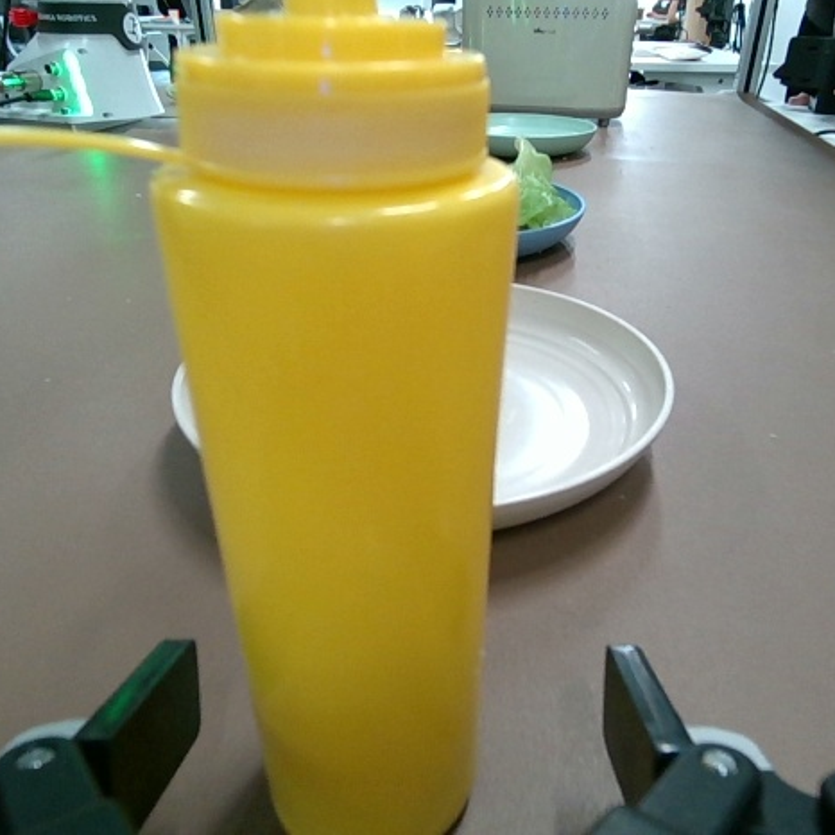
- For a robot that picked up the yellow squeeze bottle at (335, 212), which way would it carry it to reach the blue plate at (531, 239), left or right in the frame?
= right
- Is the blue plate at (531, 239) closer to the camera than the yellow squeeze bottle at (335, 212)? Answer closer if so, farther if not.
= farther
